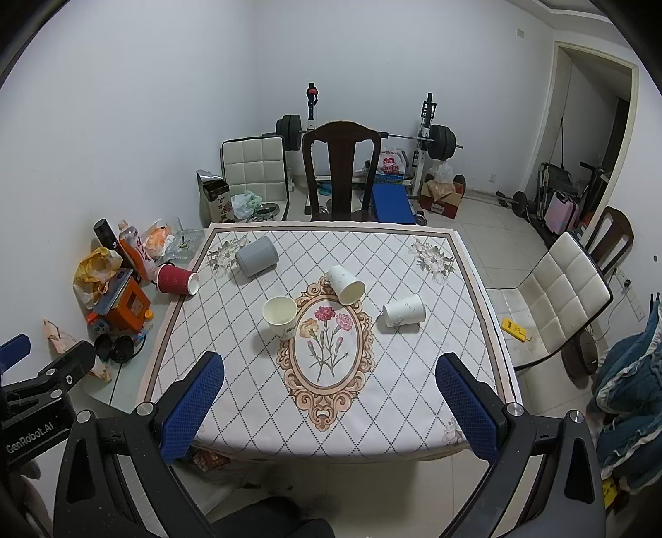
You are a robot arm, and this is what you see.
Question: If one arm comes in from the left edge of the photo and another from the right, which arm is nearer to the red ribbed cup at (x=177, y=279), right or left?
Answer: left

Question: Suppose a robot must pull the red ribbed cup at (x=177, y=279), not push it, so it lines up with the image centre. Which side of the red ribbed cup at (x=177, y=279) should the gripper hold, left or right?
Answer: right

